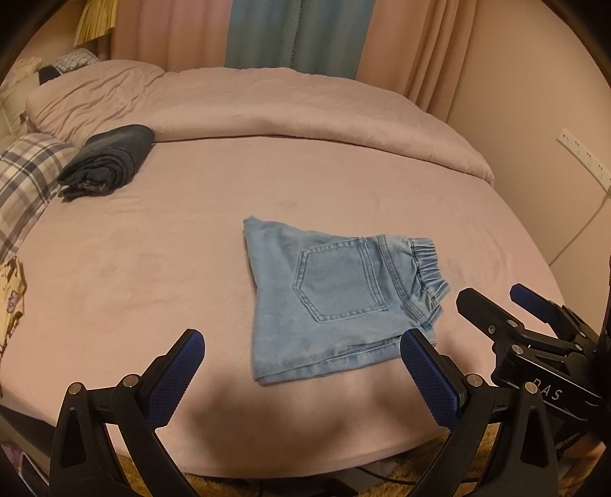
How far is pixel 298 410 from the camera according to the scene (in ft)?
0.68

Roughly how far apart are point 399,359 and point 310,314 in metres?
0.12

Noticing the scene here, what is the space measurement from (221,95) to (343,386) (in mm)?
885

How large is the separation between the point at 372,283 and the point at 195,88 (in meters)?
1.02

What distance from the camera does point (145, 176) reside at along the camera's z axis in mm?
416

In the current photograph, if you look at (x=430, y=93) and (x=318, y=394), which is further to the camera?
(x=430, y=93)

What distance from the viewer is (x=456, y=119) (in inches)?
38.56

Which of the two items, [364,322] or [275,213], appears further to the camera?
[275,213]

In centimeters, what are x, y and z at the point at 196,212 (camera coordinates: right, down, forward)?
(-18.9, -8.3, 36.6)

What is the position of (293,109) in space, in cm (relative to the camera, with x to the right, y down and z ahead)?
(-3.8, -43.5, 57.6)

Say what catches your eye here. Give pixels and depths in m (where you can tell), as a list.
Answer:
- plaid pillow [27,172]
- folded dark denim garment [110,160]
- bunched pink duvet [267,110]: 0.556 m

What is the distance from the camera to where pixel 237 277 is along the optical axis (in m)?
0.30

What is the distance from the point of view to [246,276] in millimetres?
302

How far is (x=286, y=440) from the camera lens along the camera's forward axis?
0.607 ft

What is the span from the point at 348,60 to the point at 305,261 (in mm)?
1317

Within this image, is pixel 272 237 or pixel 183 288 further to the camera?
pixel 272 237

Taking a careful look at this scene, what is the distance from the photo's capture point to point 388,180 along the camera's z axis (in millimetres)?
542

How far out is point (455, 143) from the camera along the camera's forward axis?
2.327 ft
